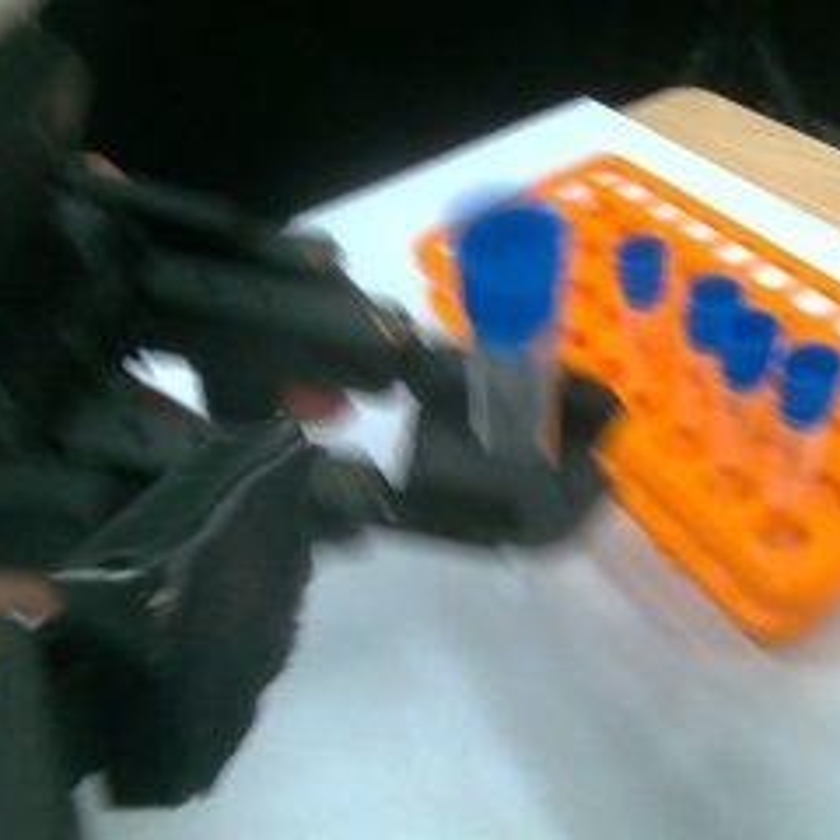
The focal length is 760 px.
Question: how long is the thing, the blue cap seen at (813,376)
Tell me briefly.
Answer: 20 millimetres end to end.

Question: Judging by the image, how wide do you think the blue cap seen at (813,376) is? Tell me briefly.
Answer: About 13 millimetres.

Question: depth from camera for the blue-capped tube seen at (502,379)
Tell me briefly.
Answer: I'd estimate 131 millimetres.

